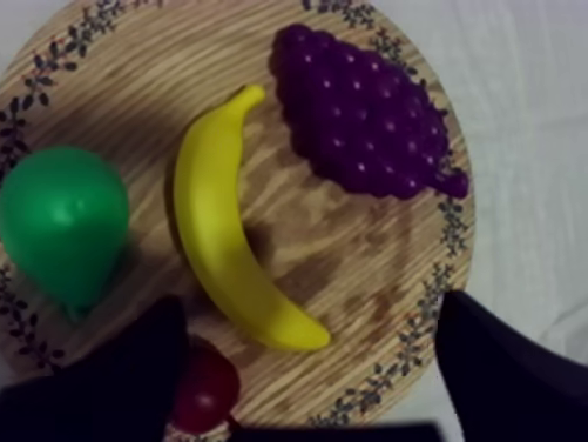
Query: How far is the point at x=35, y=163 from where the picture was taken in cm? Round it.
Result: 19cm
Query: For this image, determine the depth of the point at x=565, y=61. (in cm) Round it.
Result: 36cm
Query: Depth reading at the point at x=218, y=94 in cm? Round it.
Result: 26cm
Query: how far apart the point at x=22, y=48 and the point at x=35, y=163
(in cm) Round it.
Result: 9cm
